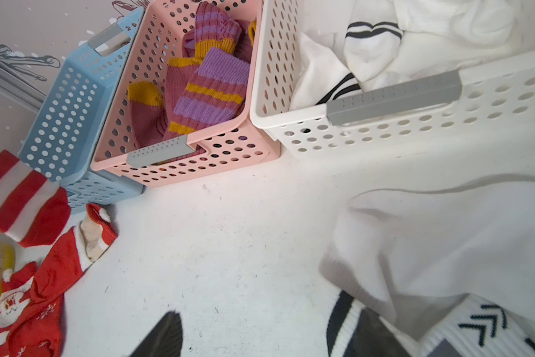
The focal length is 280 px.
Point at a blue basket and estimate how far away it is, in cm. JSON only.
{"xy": [67, 125], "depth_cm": 50.7}
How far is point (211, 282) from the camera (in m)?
0.279
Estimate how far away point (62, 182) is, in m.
0.325
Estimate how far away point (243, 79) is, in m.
0.336
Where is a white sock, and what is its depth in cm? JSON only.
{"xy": [328, 81], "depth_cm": 29.2}
